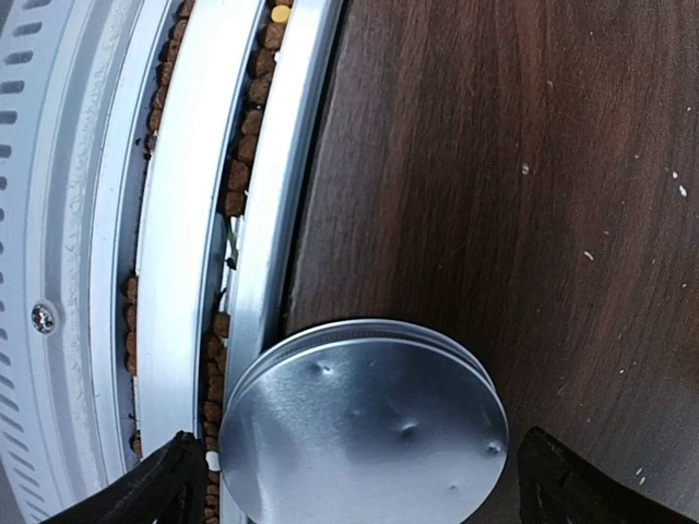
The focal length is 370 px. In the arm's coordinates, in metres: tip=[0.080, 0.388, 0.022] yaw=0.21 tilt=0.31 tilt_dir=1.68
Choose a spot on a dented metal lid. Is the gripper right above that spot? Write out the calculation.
Dented metal lid: at (366, 420)
Where the gripper would land: (361, 457)
Error right in the image ≈ 0.001 m
Error up in the image ≈ 0.016 m
Image right, in the arm's axes = (cos(yaw), sin(yaw)) = (cos(0.21), sin(0.21)) = (0.978, 0.208)
Image up, in the arm's axes = (-sin(yaw), cos(yaw)) = (-0.208, 0.978)
Move = error right · image right + error up · image up = 0.001 · (0.978, 0.208) + 0.016 · (-0.208, 0.978) = (-0.002, 0.016) m
Goal = tip + move = (0.080, 0.388) + (-0.002, 0.016) = (0.078, 0.404) m
Length of the move = √((-0.002)² + 0.016²) = 0.016 m
Lined up (within 0.02 m)? 0.016 < 0.02, so yes
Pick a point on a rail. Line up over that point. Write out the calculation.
Rail: at (175, 273)
Where the gripper would land: (361, 457)
Error right in the image ≈ -0.050 m
Error up in the image ≈ 0.052 m
Image right, in the arm's axes = (cos(yaw), sin(yaw)) = (cos(0.21), sin(0.21)) = (0.978, 0.208)
Image up, in the arm's axes = (-sin(yaw), cos(yaw)) = (-0.208, 0.978)
Move = error right · image right + error up · image up = -0.050 · (0.978, 0.208) + 0.052 · (-0.208, 0.978) = (-0.060, 0.040) m
Goal = tip + move = (0.080, 0.388) + (-0.060, 0.040) = (0.020, 0.428) m
Length of the move = √((-0.060)² + 0.040²) = 0.072 m
Lined up before moving (within 0.02 m)? 0.072 ≥ 0.02, so no
